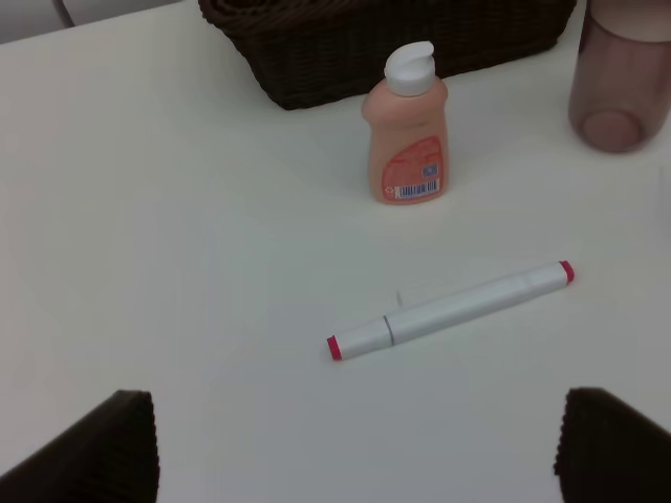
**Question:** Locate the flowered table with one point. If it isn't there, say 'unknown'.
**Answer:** unknown

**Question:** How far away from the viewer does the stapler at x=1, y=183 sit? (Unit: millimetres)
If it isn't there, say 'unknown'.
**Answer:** unknown

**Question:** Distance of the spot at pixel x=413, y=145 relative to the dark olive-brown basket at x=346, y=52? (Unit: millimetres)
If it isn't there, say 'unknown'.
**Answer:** 111 mm.

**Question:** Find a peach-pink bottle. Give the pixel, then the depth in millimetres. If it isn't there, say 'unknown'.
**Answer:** x=407, y=127, 389 mm

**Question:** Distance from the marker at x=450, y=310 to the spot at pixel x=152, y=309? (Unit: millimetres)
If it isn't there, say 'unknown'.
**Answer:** 190 mm.

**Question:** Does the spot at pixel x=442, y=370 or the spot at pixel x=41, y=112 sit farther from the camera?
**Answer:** The spot at pixel x=41, y=112.

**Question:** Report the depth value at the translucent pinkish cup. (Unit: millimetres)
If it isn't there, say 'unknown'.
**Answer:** 403 mm.

